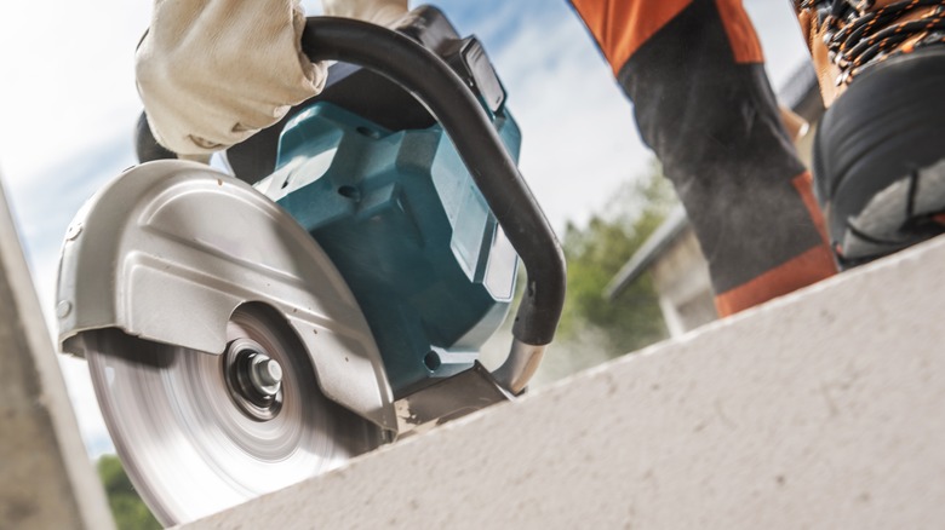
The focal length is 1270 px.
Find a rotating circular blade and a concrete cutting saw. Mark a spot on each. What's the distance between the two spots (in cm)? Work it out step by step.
Rotating circular blade: at (219, 415), depth ≈ 111.6 cm
Concrete cutting saw: at (313, 275), depth ≈ 124.3 cm
Difference across the image ≈ 13.9 cm
Depth difference = 124.3 - 111.6 = 12.7 cm
Straight-line distance = sqrt(difference across the image^2 + depth difference^2) = sqrt(13.9^2 + 12.7^2) = 18.8 cm
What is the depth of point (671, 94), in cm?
124.2
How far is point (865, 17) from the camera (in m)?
0.965
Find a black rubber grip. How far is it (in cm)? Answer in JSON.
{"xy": [469, 148], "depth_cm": 118.8}
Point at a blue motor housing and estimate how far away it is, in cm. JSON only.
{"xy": [401, 235], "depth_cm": 127.3}
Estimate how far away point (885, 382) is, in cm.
69.7
